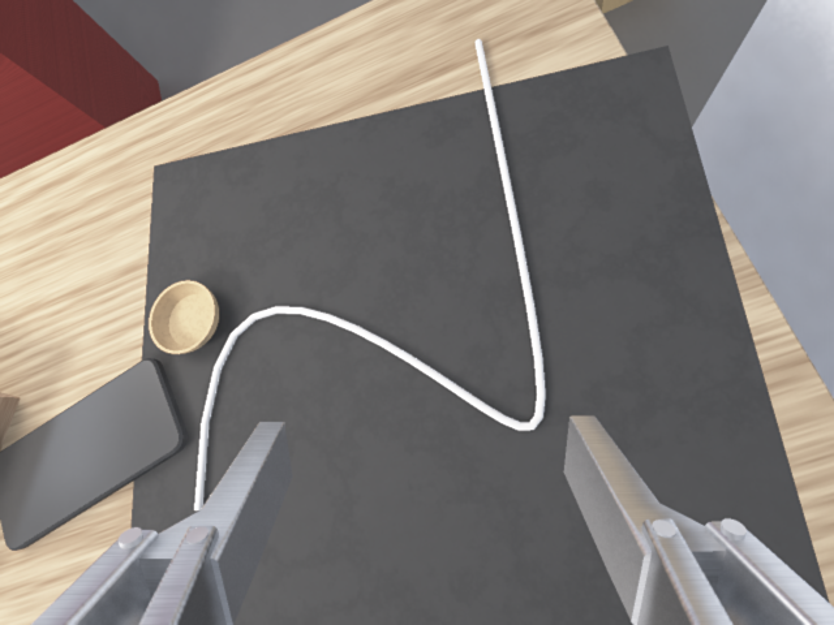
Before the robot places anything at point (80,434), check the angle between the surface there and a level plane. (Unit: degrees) 0 degrees
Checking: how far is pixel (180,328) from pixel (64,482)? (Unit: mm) 135 millimetres
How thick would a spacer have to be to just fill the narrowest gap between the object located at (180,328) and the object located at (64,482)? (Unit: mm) 14 millimetres
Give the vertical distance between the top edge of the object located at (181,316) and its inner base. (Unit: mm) 12 millimetres
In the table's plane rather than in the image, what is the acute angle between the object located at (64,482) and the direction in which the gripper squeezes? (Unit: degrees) 29 degrees
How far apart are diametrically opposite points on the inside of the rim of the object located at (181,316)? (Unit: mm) 50 millimetres
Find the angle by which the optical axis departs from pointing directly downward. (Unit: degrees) 18 degrees
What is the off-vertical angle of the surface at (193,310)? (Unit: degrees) 90 degrees
